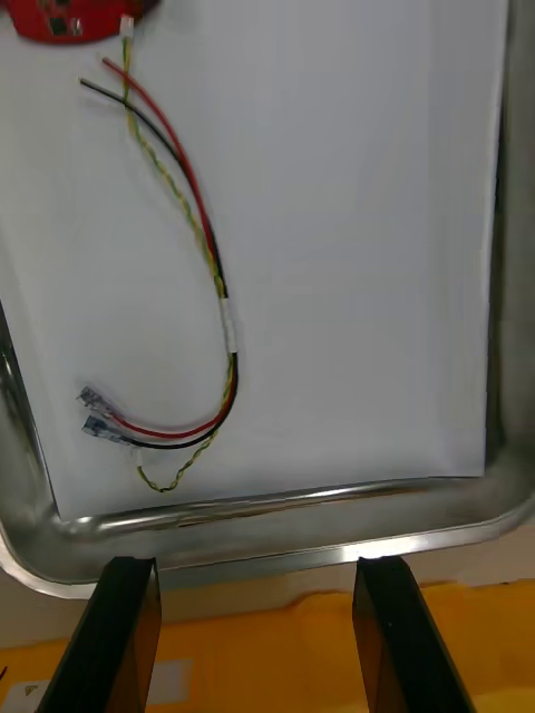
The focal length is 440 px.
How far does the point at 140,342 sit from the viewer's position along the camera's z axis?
195 millimetres

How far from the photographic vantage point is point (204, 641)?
237mm

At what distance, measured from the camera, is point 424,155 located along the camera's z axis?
0.576 feet

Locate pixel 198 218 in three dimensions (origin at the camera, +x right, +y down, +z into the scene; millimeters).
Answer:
(-24, -56, 179)

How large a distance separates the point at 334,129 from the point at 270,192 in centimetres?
3.4

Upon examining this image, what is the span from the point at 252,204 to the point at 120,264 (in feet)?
0.197

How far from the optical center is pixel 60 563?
0.673 feet

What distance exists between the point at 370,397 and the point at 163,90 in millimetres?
155

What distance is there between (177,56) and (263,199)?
0.060 m

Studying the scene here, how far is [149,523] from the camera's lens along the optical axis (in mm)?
219

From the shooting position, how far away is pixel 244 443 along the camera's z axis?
0.213 meters

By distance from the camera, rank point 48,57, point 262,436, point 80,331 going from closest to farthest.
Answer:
point 48,57, point 80,331, point 262,436

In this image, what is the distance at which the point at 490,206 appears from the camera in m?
0.183

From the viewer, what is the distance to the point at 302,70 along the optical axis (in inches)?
6.46

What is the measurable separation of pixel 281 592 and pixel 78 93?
26.1cm

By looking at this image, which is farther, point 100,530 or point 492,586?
point 492,586

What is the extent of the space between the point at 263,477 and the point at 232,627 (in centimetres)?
9.6

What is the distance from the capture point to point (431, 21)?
16.1cm

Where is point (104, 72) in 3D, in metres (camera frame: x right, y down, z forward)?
(-0.057, -0.105, 0.161)

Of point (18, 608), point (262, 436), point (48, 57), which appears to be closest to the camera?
point (48, 57)

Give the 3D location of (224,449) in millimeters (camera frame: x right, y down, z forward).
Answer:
(-16, 45, 214)

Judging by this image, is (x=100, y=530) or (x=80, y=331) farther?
(x=100, y=530)

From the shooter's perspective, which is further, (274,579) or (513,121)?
(274,579)
